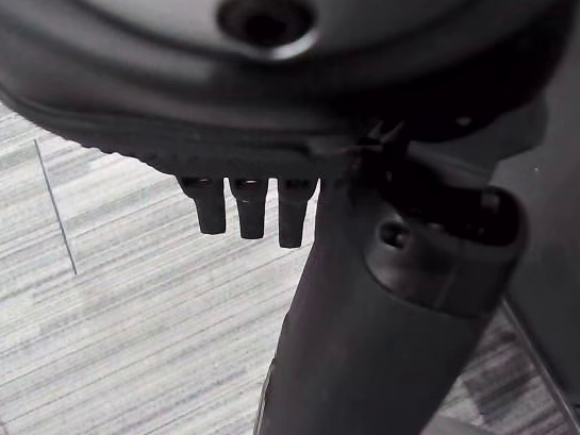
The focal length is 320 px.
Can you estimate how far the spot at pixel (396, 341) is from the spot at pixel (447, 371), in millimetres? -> 17 mm.
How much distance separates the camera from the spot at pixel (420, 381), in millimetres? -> 75 mm.
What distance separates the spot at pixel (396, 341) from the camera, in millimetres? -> 70 mm.
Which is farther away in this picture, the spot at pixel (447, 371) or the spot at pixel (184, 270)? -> The spot at pixel (184, 270).
